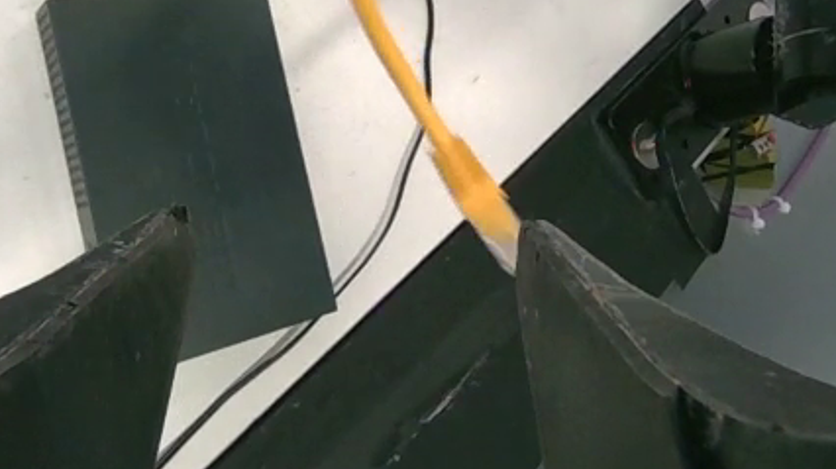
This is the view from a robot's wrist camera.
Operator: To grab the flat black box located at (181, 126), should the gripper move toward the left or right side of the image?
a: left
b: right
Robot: a: left
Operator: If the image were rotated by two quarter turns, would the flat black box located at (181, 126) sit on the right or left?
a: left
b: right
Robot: b: right
